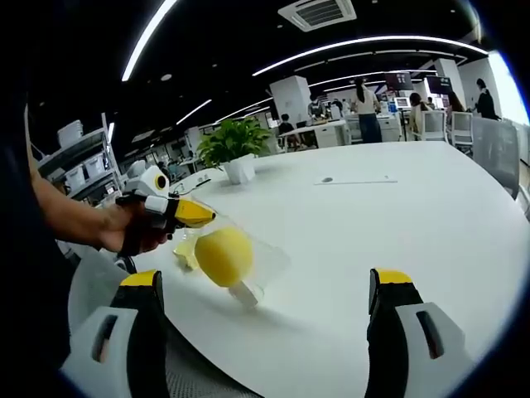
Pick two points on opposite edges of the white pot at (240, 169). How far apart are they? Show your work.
Actual size ≈ 13.4 cm
Edges: (227, 175), (252, 166)
Apparent size = √((252 − 227)² + (175 − 166)²) = 27 px
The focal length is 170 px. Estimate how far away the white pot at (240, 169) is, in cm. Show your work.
Depth = focal length × actual size ÷ apparent size = 170 × 13.4 ÷ 27 = 84.4 cm
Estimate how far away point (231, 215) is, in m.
0.559
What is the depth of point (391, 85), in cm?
197.8
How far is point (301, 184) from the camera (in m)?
0.628
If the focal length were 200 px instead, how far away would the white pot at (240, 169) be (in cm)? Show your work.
Depth = focal length × actual size ÷ apparent size = 200 × 13.4 ÷ 27 = 99.3 cm
